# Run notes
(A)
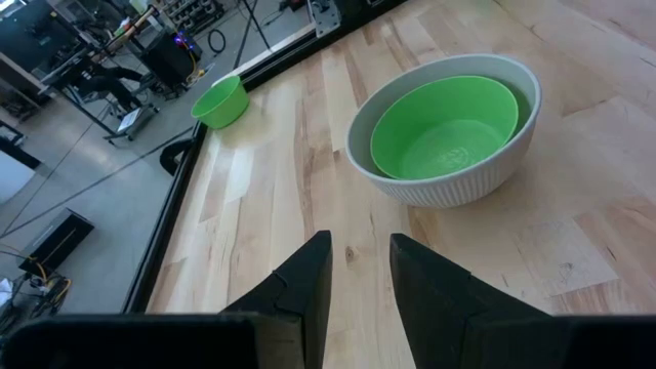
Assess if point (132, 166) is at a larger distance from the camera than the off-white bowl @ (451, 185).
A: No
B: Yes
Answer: B: Yes
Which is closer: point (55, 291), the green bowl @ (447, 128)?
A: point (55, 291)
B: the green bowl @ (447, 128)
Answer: B: the green bowl @ (447, 128)
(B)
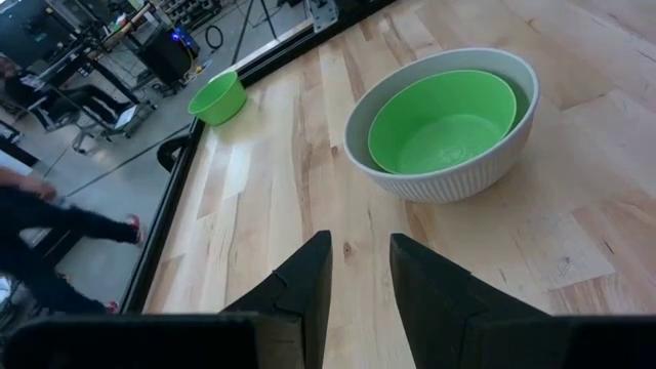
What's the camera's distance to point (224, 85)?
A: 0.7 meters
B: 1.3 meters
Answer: A: 0.7 meters
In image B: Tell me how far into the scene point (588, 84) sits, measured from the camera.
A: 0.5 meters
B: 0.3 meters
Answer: B: 0.3 meters
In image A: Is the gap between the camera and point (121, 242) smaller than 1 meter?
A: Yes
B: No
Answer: B: No
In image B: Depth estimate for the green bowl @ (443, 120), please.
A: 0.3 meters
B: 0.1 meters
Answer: A: 0.3 meters
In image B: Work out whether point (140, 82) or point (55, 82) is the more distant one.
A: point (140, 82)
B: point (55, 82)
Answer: A: point (140, 82)
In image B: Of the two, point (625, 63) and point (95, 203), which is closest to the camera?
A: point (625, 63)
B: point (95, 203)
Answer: A: point (625, 63)
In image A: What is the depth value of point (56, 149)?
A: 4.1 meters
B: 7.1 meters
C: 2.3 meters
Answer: A: 4.1 meters
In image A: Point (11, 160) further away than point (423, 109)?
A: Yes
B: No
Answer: A: Yes
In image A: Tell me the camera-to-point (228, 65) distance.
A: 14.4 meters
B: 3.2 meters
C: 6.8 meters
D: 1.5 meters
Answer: B: 3.2 meters
